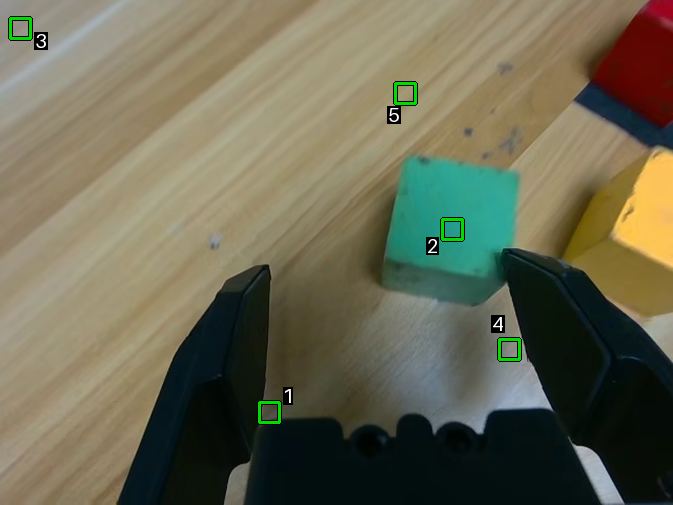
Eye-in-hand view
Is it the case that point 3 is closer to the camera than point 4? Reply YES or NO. NO
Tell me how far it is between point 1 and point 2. 9.5 cm
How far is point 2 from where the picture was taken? 13.1 cm
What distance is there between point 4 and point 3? 30.1 cm
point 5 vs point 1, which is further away point 5
